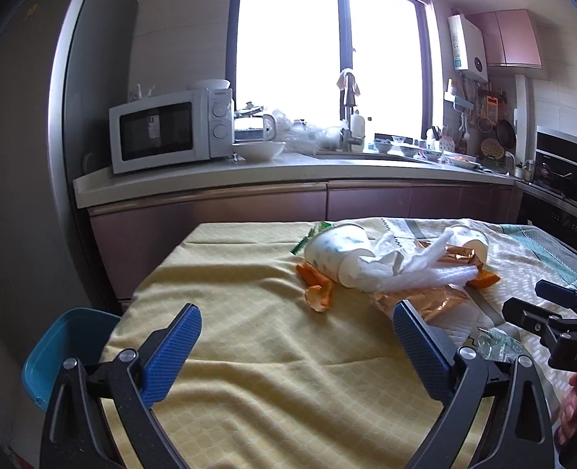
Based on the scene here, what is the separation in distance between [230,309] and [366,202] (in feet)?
1.995

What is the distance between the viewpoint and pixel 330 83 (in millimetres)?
1187

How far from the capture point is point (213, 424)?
0.395ft

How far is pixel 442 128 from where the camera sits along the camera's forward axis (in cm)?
131.7

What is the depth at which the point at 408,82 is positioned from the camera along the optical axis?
4.285 feet

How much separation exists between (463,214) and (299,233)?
3.150 feet

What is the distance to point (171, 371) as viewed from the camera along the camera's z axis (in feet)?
0.248

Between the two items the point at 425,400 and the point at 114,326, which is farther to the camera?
the point at 114,326

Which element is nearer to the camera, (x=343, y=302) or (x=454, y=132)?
(x=343, y=302)

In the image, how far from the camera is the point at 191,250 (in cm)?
35.0

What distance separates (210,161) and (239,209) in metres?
0.283

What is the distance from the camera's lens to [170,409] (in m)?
0.124

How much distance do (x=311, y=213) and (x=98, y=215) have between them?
63.0cm

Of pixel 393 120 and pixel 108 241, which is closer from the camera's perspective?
pixel 108 241

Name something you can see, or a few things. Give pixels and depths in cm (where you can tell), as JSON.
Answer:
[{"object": "yellow tablecloth", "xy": [255, 359], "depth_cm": 17.9}, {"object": "microwave", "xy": [170, 130], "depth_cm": 66.5}, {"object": "tipped paper cup", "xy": [335, 254], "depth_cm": 26.8}, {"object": "kitchen counter", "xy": [294, 168], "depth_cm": 63.6}, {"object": "blue bin", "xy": [67, 355]}]

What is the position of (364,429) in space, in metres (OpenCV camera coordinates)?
(0.049, 0.130, 0.113)

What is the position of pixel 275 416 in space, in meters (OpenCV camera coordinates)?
(-0.010, 0.126, 0.130)

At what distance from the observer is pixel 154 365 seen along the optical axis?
0.065 m
